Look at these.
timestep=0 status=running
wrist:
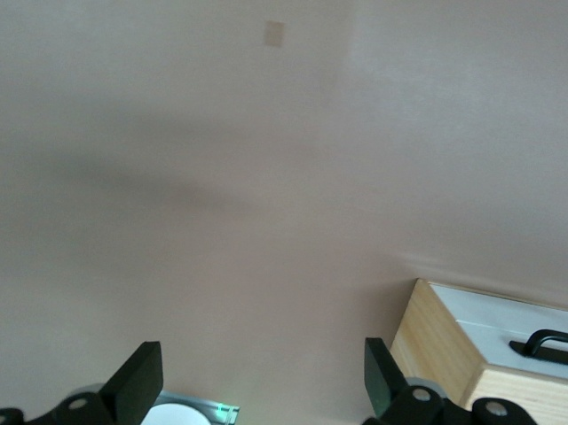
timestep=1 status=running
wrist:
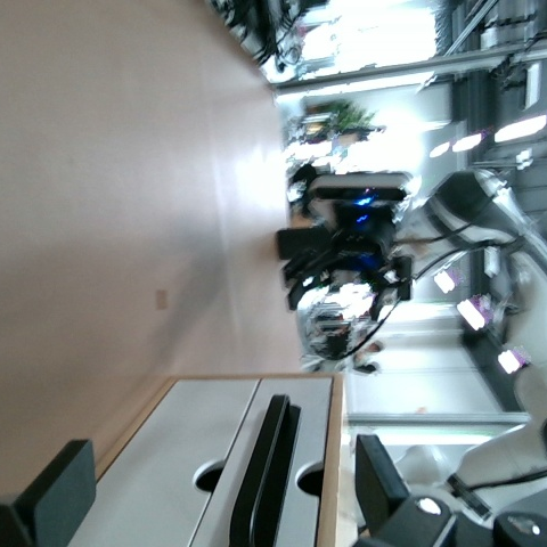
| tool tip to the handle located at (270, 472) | 20 centimetres |
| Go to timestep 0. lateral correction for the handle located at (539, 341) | Right |
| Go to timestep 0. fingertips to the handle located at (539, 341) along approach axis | 25 centimetres |
